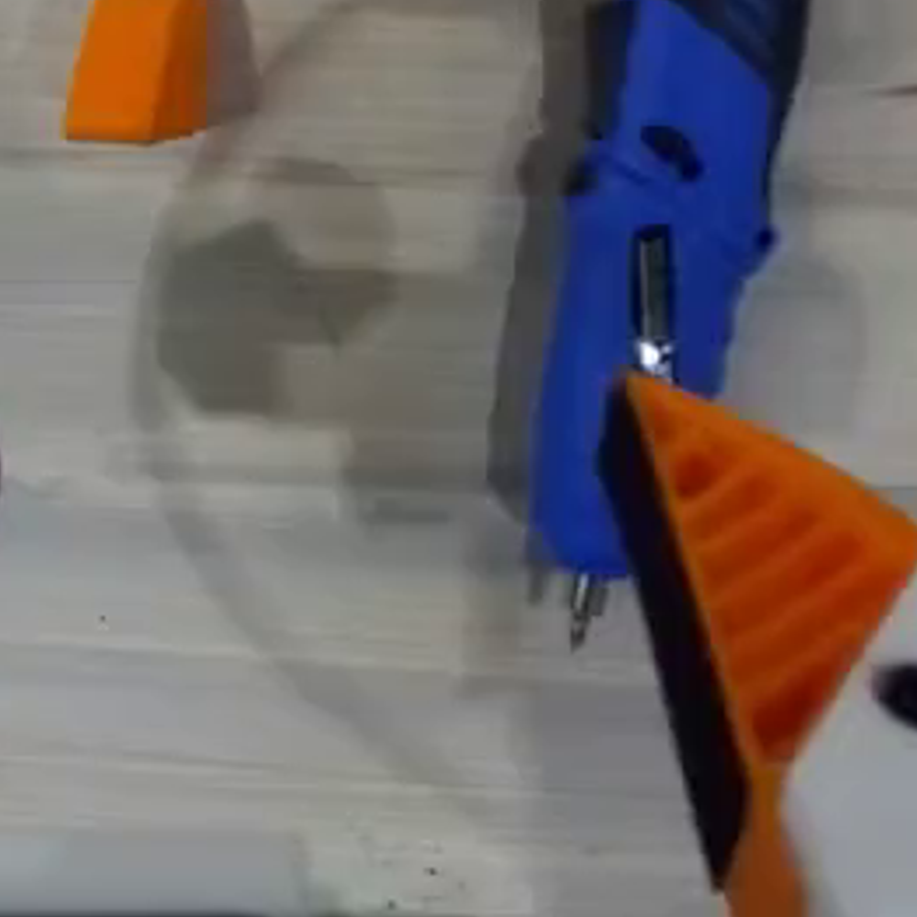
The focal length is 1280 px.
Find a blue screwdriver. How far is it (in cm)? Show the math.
Pixel: (687, 99)
Opposite edges: (575, 166), (768, 196)
Size in the image = √((768 − 575)² + (196 − 166)²) = 195 px
Physical size ≈ 4.8 cm
Depth = focal length × physical size / size in the image = 1280 × 4.8 / 195 = 31.5 cm
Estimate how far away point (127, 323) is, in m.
0.374
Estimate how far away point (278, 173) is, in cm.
36.2
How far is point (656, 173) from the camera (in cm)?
31.6
